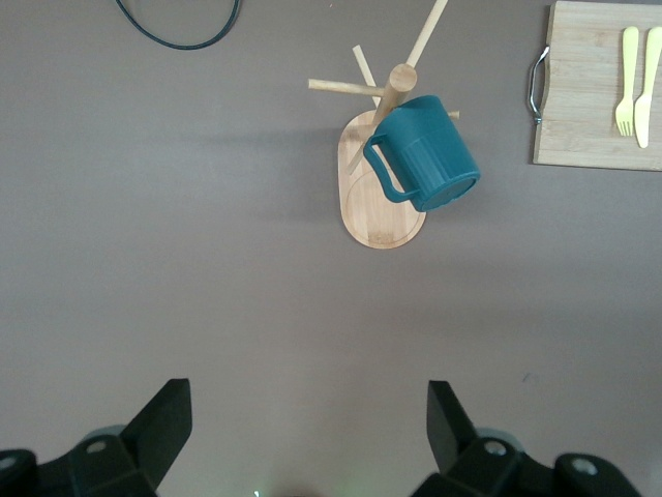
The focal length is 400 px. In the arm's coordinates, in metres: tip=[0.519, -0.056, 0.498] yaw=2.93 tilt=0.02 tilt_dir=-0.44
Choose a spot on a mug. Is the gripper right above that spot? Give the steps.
Mug: pixel (424, 149)
Where the gripper would land: (334, 265)
Gap right in the picture ≈ 0.094 m
Gap up in the picture ≈ 0.141 m
Picture right, in the arm's axes = (cos(yaw), sin(yaw)) = (cos(2.93), sin(2.93)) = (-0.978, 0.210)
Picture up, in the arm's axes = (-sin(yaw), cos(yaw)) = (-0.210, -0.978)
Move = gap right * picture right + gap up * picture up = 0.094 * (-0.978, 0.210) + 0.141 * (-0.210, -0.978) = (-0.122, -0.118) m
Target = tip + move = (0.519, -0.056) + (-0.122, -0.118) = (0.397, -0.174) m
Distance to move = sqrt((-0.122)^2 + (-0.118)^2) = 0.170 m
Lined up (within 0.02 m)? 0.170 >= 0.02, so no
